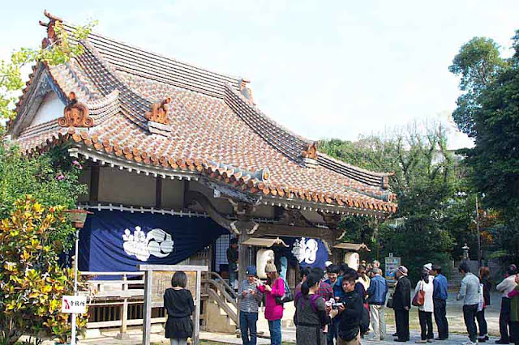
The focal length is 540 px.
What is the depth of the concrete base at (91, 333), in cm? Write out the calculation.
Opposite edges: (83, 337), (102, 336)
True size ≈ 37.8 cm
Size in the image = sqrt((102 - 83)^2 + (337 - 336)^2) = 19 px
Depth = focal length * true size / size in the image = 540 * 37.8 / 19 = 1074.3 cm
